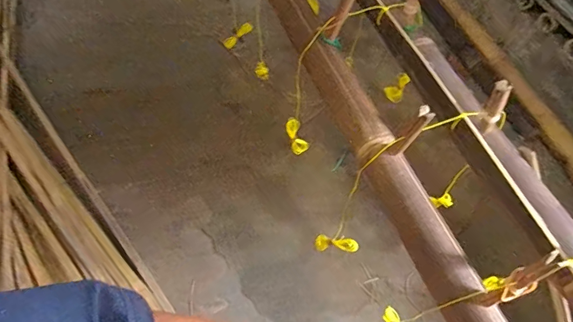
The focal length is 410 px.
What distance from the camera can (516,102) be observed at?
1.605 m

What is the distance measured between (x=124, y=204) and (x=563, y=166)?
154.9 centimetres

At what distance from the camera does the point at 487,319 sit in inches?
14.86

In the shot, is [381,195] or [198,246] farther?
[198,246]

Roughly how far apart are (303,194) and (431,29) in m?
1.023

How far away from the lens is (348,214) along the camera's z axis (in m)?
1.329

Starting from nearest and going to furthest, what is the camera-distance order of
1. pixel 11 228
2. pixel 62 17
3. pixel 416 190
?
pixel 416 190 < pixel 11 228 < pixel 62 17

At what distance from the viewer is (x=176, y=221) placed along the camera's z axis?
1365mm

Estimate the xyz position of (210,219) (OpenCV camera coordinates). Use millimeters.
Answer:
(-251, 196, 1362)

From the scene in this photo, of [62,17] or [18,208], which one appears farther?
[62,17]

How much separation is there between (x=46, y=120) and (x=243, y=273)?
0.900m

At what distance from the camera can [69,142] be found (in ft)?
4.778

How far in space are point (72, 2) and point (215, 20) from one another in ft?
1.602

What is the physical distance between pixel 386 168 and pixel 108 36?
4.435ft

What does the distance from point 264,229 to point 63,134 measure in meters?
0.797

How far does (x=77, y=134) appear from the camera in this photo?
1468mm

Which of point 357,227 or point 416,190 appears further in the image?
point 357,227

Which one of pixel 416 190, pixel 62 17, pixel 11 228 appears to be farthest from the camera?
pixel 62 17

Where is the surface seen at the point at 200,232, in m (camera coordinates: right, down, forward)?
(-0.281, 0.236, 1.349)

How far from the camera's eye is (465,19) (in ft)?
5.578

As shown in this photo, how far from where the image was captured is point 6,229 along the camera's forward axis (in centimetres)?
123.2

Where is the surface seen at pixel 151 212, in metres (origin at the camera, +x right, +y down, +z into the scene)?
(-0.451, 0.173, 1.376)

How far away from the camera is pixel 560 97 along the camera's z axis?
1.453 m
